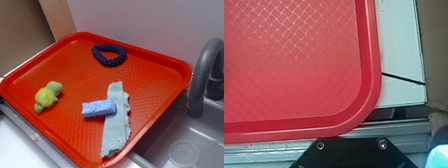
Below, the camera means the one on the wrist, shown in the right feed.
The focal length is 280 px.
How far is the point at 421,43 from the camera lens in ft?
0.950

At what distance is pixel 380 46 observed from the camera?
0.953ft

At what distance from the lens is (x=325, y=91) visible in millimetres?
287

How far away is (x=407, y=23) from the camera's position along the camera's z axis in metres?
0.291

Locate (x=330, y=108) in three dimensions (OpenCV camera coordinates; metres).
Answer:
(-0.005, 0.025, 0.288)

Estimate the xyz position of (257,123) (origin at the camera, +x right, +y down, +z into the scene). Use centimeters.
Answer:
(-7.9, 4.1, 28.2)

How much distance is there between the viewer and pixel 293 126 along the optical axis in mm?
279

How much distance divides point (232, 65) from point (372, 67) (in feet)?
0.470

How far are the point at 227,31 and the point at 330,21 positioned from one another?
109 millimetres

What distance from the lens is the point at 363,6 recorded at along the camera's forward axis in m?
0.278

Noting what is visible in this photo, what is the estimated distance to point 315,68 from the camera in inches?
11.28

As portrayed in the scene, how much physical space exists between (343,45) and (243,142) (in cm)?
14.3

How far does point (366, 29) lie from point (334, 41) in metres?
0.035

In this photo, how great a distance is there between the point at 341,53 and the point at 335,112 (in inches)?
2.38

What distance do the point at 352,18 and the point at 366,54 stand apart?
4.1 cm

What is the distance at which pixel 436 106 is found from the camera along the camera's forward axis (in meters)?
0.275

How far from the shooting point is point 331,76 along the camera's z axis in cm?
28.7

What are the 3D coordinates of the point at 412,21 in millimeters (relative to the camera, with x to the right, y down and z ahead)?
(80, -65, 291)
